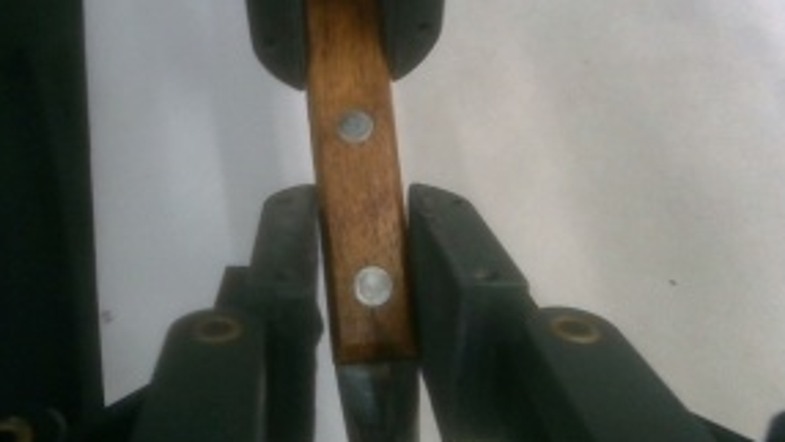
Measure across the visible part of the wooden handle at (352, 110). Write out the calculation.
True size ≈ 1.1 cm
Endpoints: (312, 114), (391, 107)
Size in pixels = sqrt((391 - 312)^2 + (114 - 107)^2) = 79 px
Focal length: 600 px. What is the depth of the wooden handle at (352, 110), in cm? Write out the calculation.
Depth = focal length * true size / size in pixels = 600 * 1.1 / 79 = 8.4 cm
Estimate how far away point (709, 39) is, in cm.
17.7
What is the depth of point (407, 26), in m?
0.089
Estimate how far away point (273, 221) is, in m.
0.085
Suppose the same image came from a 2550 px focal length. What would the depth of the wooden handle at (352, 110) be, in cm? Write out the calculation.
Depth = focal length * true size / size in pixels = 2550 * 1.1 / 79 = 35.5 cm
